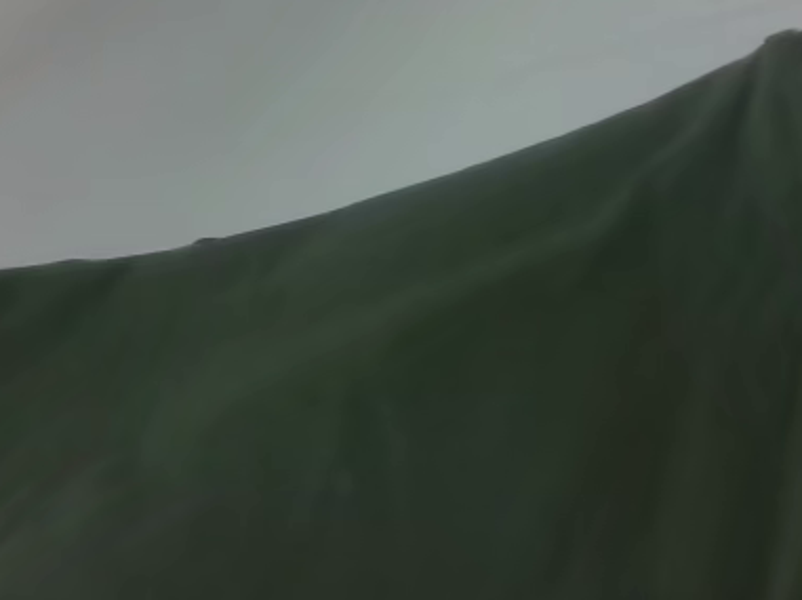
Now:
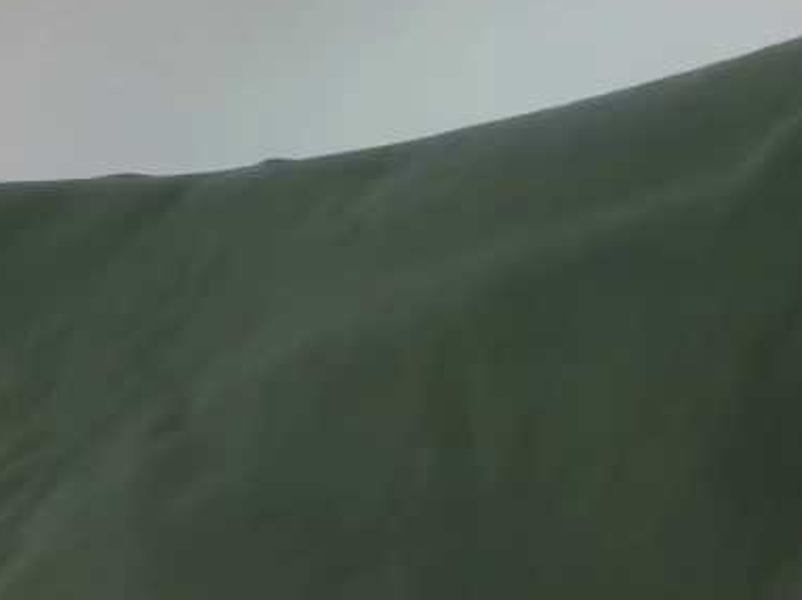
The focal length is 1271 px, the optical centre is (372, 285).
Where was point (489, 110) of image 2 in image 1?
[394, 184]
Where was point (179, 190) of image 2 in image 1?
[121, 269]
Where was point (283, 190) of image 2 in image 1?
[213, 263]
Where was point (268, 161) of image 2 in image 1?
[200, 240]
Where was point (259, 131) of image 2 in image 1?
[193, 213]
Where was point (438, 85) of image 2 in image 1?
[351, 164]
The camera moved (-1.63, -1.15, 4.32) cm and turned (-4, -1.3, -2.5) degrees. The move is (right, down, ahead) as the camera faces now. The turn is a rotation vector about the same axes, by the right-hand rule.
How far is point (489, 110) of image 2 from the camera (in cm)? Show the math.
Same point in image 1: (394, 184)
Lens distortion: small
With the camera's turn undone = (394, 184) rotated by (4, 1.3, 2.5) degrees = (430, 96)
Parallax in x = 430 - 489 = -59 px
Pixels from centre = 430 - 372 = 58 px
Depth = (focal length * move right - pixels from centre * move ahead) / parallax = (1271 * (-1.63) - 58 * 4.32) / (-59) = (-2071.73 - 250.56) / (-59) = -2322.29 / (-59) = 39.4 cm
